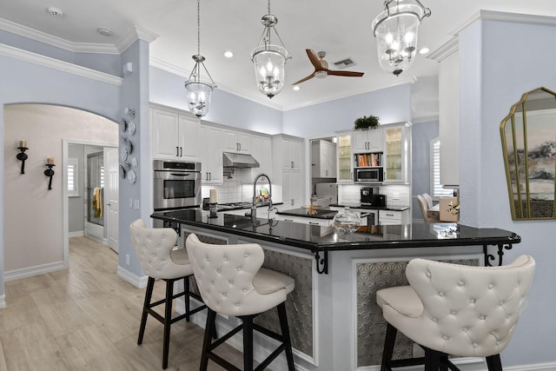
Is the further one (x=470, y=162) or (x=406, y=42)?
(x=470, y=162)

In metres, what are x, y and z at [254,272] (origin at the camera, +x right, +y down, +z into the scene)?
(-0.12, 0.47, 1.41)

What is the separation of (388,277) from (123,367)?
2093mm

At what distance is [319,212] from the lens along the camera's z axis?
162 inches

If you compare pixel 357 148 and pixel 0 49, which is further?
pixel 357 148

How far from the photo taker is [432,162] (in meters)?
7.09

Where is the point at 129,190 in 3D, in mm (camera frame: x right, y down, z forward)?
(-2100, 74, 3703)

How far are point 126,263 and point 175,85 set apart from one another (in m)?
2.98

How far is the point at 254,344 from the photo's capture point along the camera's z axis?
2.08 metres

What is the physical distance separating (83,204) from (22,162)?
10.6ft

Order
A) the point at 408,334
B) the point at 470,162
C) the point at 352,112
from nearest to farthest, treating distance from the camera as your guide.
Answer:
the point at 408,334, the point at 470,162, the point at 352,112

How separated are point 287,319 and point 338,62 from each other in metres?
4.02

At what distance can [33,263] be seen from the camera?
4.07 meters

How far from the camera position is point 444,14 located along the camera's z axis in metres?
3.06

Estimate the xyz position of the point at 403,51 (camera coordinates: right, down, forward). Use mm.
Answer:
(793, -845, 1650)

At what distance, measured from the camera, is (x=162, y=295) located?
3.25 metres

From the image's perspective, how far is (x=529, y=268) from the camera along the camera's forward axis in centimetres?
110

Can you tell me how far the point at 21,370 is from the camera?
200cm

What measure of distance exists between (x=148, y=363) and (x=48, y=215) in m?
3.63

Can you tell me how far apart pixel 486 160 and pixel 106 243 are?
6.94 meters

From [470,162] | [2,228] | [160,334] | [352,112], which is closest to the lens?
[470,162]

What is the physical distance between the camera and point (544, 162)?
6.30 feet
